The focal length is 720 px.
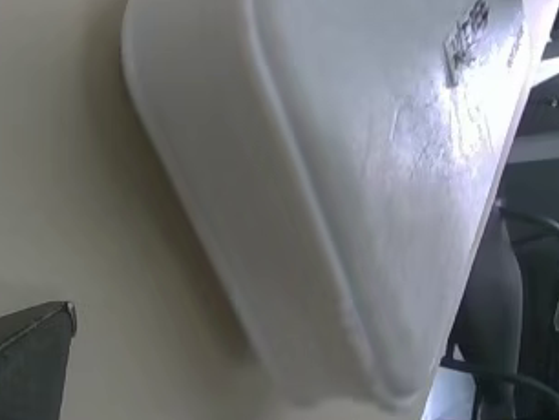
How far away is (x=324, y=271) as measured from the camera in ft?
0.348

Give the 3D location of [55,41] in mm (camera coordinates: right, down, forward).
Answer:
(-33, -25, 106)

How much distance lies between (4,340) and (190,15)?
0.162ft

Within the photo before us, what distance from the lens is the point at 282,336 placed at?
11.7 cm

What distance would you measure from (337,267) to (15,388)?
0.049 metres

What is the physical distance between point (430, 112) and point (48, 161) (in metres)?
0.076

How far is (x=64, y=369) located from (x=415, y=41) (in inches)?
3.57

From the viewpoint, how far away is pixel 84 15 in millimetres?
111

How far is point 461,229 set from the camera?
0.157m

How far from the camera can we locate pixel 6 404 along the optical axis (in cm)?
7.1

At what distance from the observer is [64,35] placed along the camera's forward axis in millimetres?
107

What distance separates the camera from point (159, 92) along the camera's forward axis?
0.101m

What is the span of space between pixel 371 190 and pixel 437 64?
0.053 m

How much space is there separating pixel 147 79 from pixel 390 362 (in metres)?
0.058

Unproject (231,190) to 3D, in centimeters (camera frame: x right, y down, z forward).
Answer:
(-0.7, -0.3, 10.5)

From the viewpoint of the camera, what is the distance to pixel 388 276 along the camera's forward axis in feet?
0.372

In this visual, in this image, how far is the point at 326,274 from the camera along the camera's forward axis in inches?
4.18

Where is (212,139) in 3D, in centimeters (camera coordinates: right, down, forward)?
(-0.9, -1.0, 10.0)
